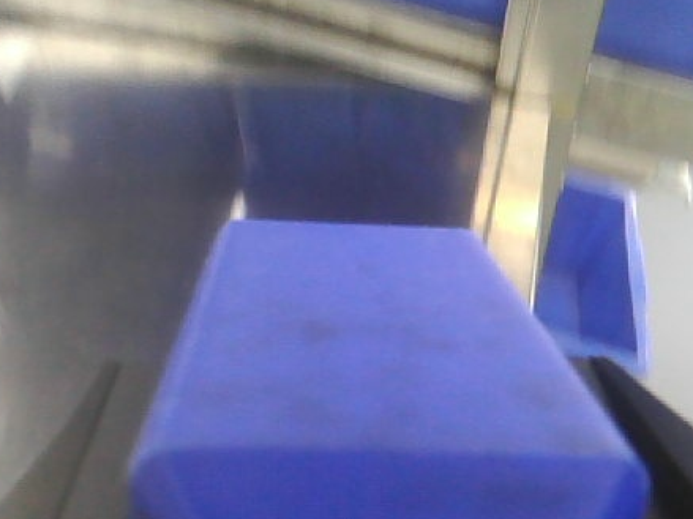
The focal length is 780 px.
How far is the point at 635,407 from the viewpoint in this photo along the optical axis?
102 mm

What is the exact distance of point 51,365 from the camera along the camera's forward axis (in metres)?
0.38

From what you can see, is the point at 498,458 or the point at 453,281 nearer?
the point at 498,458

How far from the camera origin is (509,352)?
0.09m

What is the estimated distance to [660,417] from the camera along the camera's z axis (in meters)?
0.10

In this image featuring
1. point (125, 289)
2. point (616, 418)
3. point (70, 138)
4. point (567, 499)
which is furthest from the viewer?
point (70, 138)

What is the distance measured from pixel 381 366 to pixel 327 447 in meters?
0.02

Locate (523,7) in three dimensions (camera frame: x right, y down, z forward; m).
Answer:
(0.123, -0.176, 0.528)

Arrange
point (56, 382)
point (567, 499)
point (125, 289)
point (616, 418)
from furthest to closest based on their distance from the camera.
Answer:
point (125, 289)
point (56, 382)
point (616, 418)
point (567, 499)

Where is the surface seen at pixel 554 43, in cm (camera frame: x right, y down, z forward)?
(14.7, -15.3, 53.6)

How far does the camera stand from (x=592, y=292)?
1114mm

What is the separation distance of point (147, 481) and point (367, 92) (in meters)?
0.53

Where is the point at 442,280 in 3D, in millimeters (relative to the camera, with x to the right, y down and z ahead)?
(13, 3, 106)

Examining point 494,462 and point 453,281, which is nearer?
point 494,462

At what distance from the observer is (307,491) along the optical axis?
0.07m

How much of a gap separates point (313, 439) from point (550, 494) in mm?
21

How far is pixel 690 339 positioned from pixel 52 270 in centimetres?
129.7

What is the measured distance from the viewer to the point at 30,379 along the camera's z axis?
0.37 metres

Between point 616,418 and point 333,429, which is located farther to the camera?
point 616,418

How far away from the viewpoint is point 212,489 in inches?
2.67

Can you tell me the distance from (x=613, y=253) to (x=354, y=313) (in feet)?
3.50

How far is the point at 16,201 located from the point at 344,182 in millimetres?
199

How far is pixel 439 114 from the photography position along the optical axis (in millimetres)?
560
